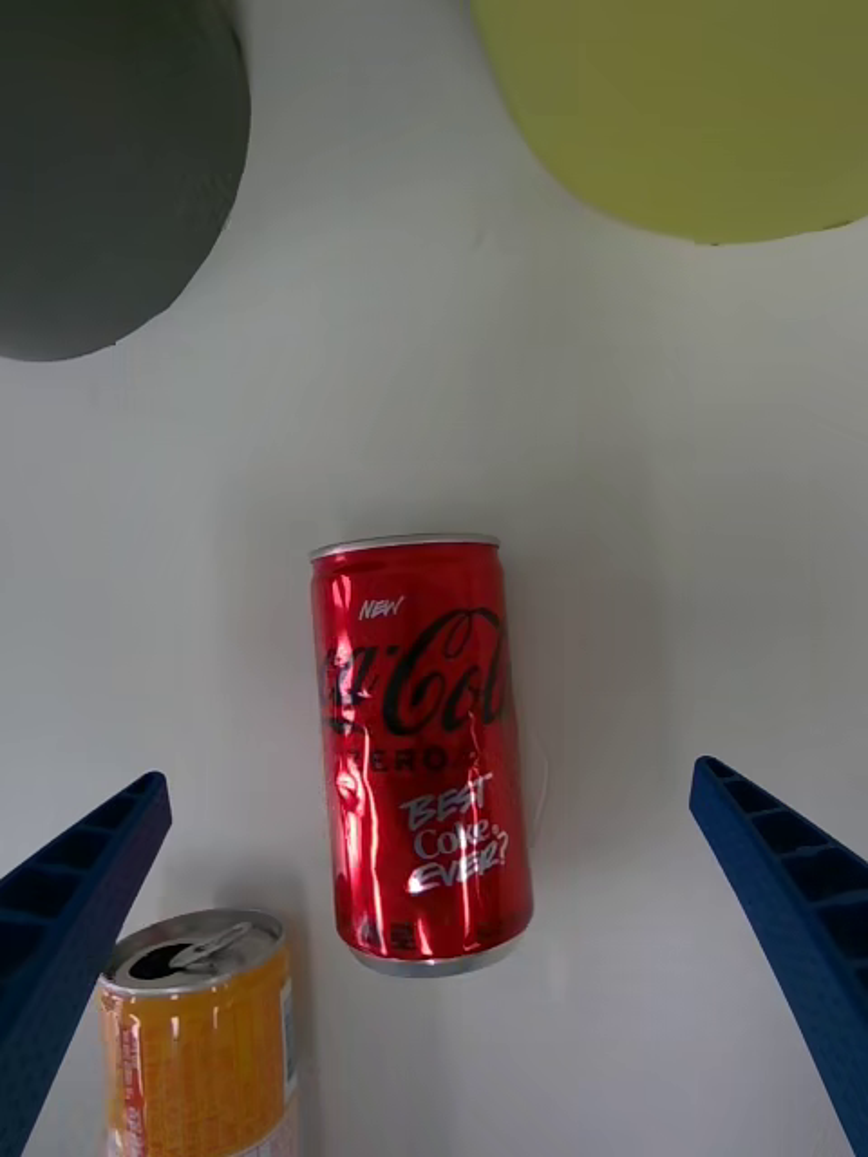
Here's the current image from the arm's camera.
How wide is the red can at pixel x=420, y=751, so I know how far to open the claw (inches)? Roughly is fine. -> 2 in
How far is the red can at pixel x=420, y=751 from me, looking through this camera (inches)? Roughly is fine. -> 7 in
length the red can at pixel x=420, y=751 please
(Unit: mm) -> 103 mm
